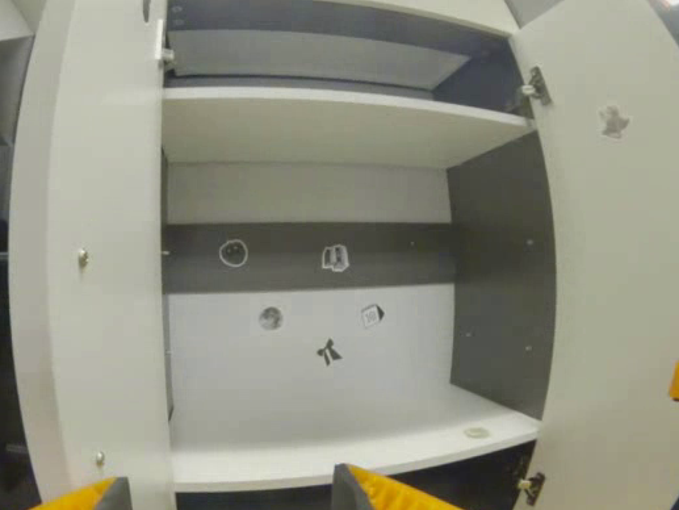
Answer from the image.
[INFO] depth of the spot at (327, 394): 23.2 cm
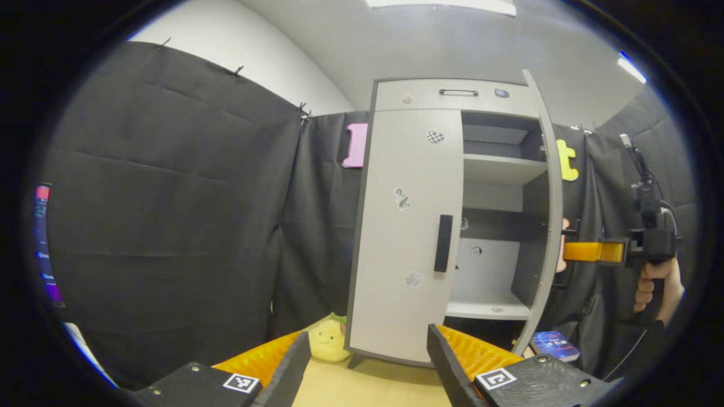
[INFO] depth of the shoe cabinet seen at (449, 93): 57.0 cm
